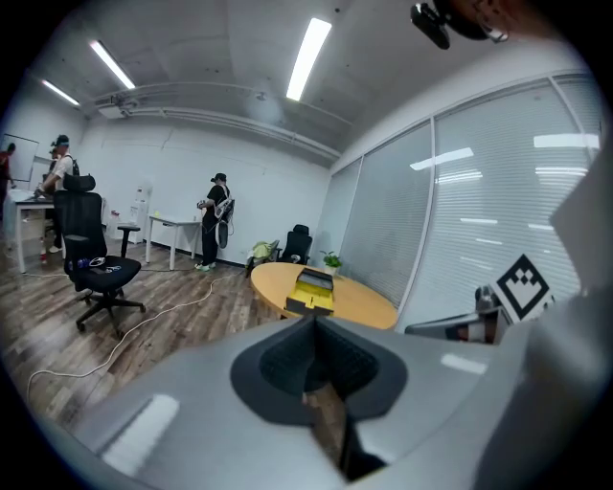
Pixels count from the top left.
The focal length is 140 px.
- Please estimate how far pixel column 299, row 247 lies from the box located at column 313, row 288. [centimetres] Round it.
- 218 cm
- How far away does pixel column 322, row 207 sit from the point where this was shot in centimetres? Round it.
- 316 cm
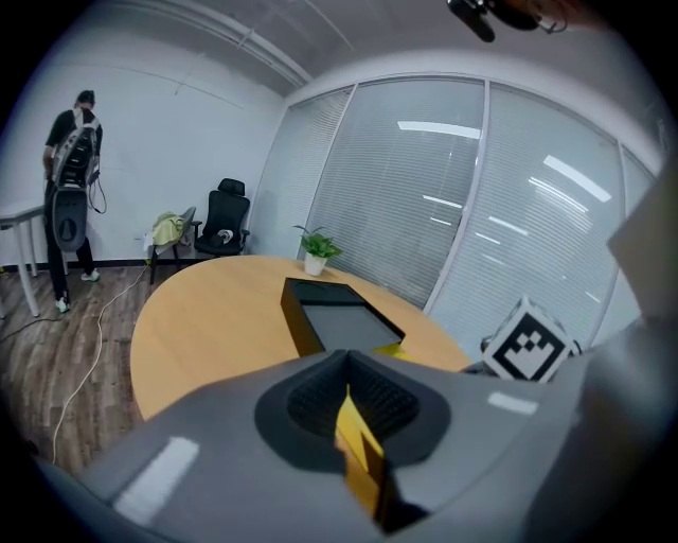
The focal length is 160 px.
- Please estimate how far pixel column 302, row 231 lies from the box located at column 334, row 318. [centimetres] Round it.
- 115 cm
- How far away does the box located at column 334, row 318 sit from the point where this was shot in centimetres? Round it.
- 33 cm
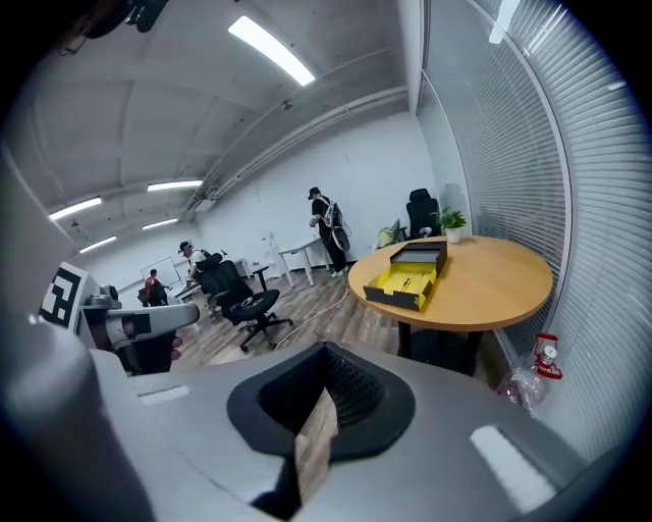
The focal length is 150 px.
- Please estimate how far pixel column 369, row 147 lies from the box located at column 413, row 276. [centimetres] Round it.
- 283 cm
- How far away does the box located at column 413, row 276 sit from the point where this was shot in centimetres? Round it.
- 57 cm
